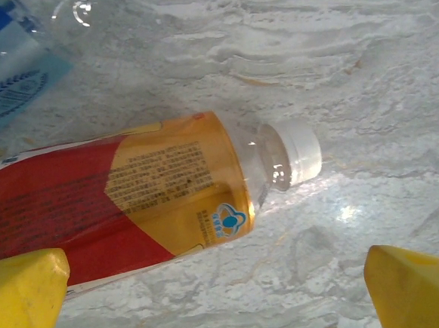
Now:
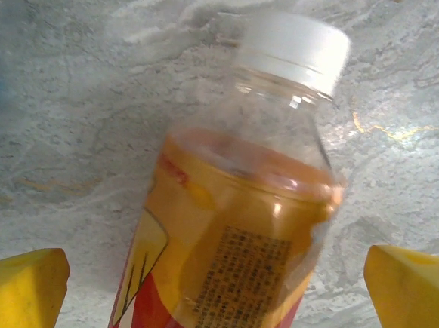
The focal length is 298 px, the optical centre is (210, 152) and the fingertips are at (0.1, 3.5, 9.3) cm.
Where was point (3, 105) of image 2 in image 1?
[61, 85]
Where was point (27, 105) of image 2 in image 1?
[80, 89]
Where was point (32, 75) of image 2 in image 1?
[90, 68]
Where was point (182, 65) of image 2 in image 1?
[203, 84]
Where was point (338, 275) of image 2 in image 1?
[291, 274]
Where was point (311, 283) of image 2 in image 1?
[270, 277]
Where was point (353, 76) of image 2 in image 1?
[317, 117]
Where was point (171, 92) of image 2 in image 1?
[191, 102]
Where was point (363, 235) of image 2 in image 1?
[312, 241]
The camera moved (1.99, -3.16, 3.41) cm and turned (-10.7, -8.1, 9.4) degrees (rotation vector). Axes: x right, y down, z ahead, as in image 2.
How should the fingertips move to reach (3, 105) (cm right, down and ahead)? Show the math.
Same point in image 1: (61, 85)
Lens distortion: small
Without the rotation = (61, 85) rotated by (10.7, 8.1, -9.4) degrees = (91, 52)
Shift in x = 91 - 3 = 88 px
Pixels from centre = 91 - 210 = -119 px
Depth = (focal length · move right - pixels from centre · move ahead) / shift = (298 · 1.99 - (-119) · 3.41) / 88 = (593.02 - (-405.79)) / 88 = 998.81 / 88 = 11.4 cm
Right of the camera ≈ -8.1 cm
Down from the camera ≈ -1.9 cm
Offset = (right, down, depth) - fingertips = (-8.1, -1.9, 11.4) - (0.1, 3.5, 9.3) = (-8.2, -5.4, 2.1) cm
Is that point where the fingertips would close? no
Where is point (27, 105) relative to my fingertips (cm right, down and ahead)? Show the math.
Same point in image 1: (80, 89)
Lens distortion: small
Without the rotation = (80, 89) rotated by (10.7, 8.1, -9.4) degrees = (109, 52)
Shift in x = 109 - 27 = 82 px
Pixels from centre = 109 - 210 = -101 px
Depth = (focal length · move right - pixels from centre · move ahead) / shift = (298 · 1.99 - (-101) · 3.41) / 82 = (593.02 - (-344.41)) / 82 = 937.43 / 82 = 11.4 cm
Right of the camera = (x - centre x) · depth / focal length = (27 - 210) · 11.4 / 298 = -7.0 cm
Down from the camera = (y - centre y) · depth / focal length = (105 - 152) · 11.4 / 298 = -1.8 cm
Offset = (right, down, depth) - fingertips = (-7.0, -1.8, 11.4) - (0.1, 3.5, 9.3) = (-7.1, -5.3, 2.1) cm
Is that point where the fingertips would close? no
